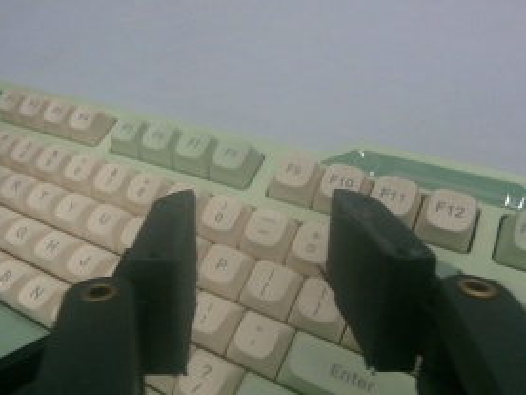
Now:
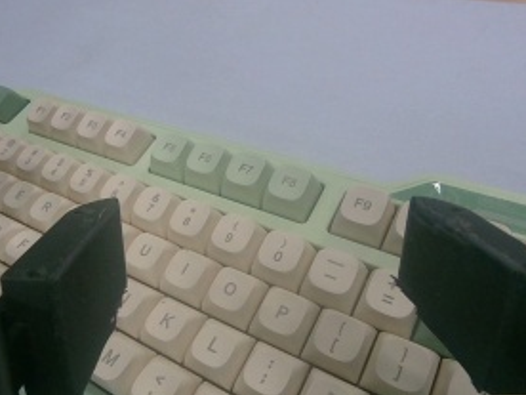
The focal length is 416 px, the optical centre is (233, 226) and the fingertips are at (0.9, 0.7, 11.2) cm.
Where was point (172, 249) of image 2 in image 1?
[128, 216]
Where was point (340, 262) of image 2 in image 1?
[272, 219]
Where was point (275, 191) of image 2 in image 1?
[218, 162]
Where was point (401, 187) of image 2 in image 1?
[329, 155]
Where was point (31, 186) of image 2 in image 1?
[1, 168]
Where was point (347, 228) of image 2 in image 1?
[281, 191]
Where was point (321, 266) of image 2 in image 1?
[255, 223]
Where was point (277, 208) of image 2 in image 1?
[222, 178]
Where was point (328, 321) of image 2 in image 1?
[260, 270]
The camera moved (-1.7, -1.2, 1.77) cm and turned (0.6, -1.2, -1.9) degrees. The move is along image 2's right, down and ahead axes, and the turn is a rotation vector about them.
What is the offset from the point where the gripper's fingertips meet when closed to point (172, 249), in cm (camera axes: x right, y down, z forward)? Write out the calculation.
Match in image 1: (128, 216)
Lens distortion: small
With the camera's turn undone = (128, 216) rotated by (-0.6, 1.2, 1.9) degrees = (138, 217)
Shift in x = 138 - 172 = -34 px
Pixels from centre = 138 - 233 = -95 px
Depth = (focal length * move right - pixels from centre * move ahead) / shift = (416 * (-1.7) - (-95) * 1.77) / (-34) = (-707.2 - (-168.15)) / (-34) = -539.05 / (-34) = 15.9 cm
Right of the camera = (x - centre x) * depth / focal length = (172 - 233) * 15.9 / 416 = -2.3 cm
Down from the camera = (y - centre y) * depth / focal length = (249 - 226) * 15.9 / 416 = 0.9 cm
Offset = (right, down, depth) - fingertips = (-2.3, 0.9, 15.9) - (0.9, 0.7, 11.2) = (-3.2, 0.2, 4.7) cm
Would closing now pinch that exact spot? no
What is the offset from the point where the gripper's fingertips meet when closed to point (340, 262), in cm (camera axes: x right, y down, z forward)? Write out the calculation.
Match in image 1: (272, 219)
Lens distortion: small
With the camera's turn undone = (272, 219) rotated by (-0.6, 1.2, 1.9) degrees = (281, 225)
Shift in x = 281 - 340 = -59 px
Pixels from centre = 281 - 233 = 48 px
Depth = (focal length * move right - pixels from centre * move ahead) / shift = (416 * (-1.7) - 48 * 1.77) / (-59) = (-707.2 - 84.96) / (-59) = -792.16 / (-59) = 13.4 cm
Right of the camera = (x - centre x) * depth / focal length = (340 - 233) * 13.4 / 416 = 3.4 cm
Down from the camera = (y - centre y) * depth / focal length = (262 - 226) * 13.4 / 416 = 1.2 cm
Offset = (right, down, depth) - fingertips = (3.4, 1.2, 13.4) - (0.9, 0.7, 11.2) = (2.5, 0.5, 2.2) cm
Would closing now pinch that exact spot? no
